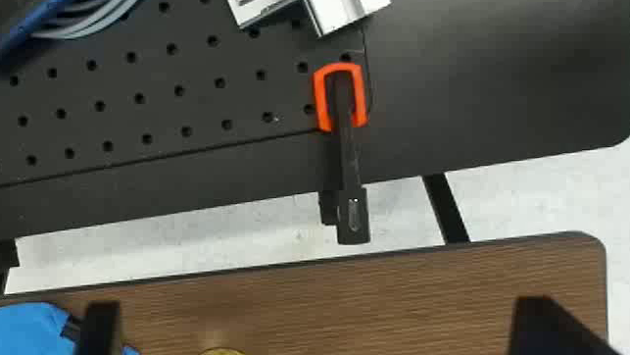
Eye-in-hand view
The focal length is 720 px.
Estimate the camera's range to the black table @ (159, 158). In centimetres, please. 45.2
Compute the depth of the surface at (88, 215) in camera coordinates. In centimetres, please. 45.8
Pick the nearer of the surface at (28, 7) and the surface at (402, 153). surface at (28, 7)
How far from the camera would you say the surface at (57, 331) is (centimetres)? 52.2
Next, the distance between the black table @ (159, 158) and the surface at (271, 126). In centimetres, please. 7.4
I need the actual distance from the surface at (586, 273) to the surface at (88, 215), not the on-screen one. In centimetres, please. 35.3
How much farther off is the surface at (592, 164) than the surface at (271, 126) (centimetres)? 77.0
